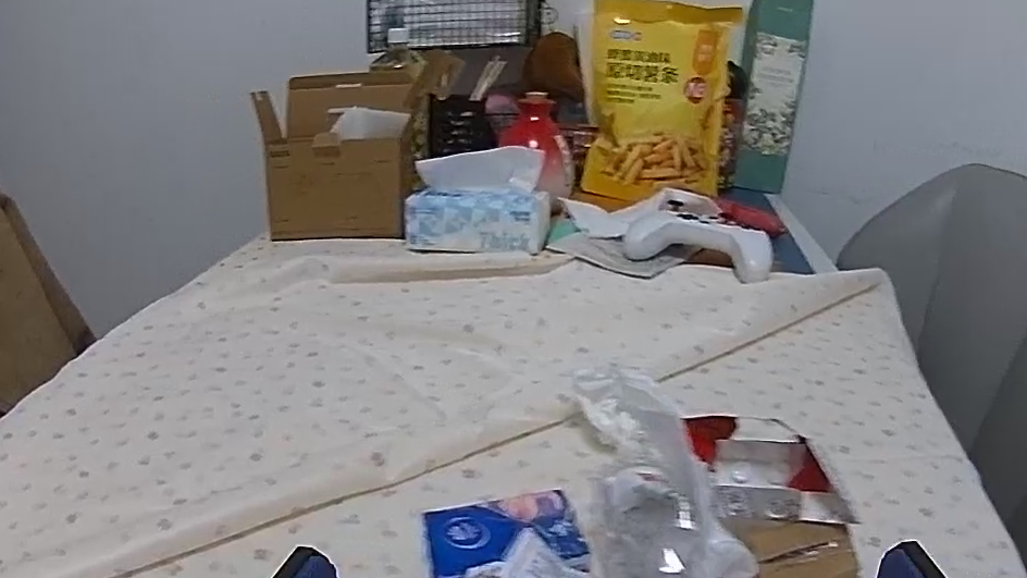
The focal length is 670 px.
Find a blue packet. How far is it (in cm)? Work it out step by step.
Position in the image: (467, 539)
Endpoints: (428, 546), (578, 528)
Apparent size = sqrt((578 - 428)^2 + (546 - 528)^2) = 151 px
Physical size ≈ 7.2 cm
Distance = focal length * physical size / apparent size = 670 * 7.2 / 151 = 31.9 cm
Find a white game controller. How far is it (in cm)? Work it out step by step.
Position in the image: (659, 229)
Endpoints: (627, 231), (771, 260)
Apparent size = sqrt((771 - 627)^2 + (260 - 231)^2) = 147 px
Physical size ≈ 15.2 cm
Distance = focal length * physical size / apparent size = 670 * 15.2 / 147 = 69.3 cm
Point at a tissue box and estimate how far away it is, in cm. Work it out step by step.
Position in the image: (484, 219)
Endpoints: (403, 220), (548, 221)
Apparent size = sqrt((548 - 403)^2 + (221 - 220)^2) = 145 px
Physical size ≈ 15.0 cm
Distance = focal length * physical size / apparent size = 670 * 15.0 / 145 = 69.3 cm
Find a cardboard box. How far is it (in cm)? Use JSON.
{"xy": [328, 185], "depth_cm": 67.5}
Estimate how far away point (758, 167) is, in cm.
104.0
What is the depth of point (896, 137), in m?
1.061
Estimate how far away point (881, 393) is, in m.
0.497
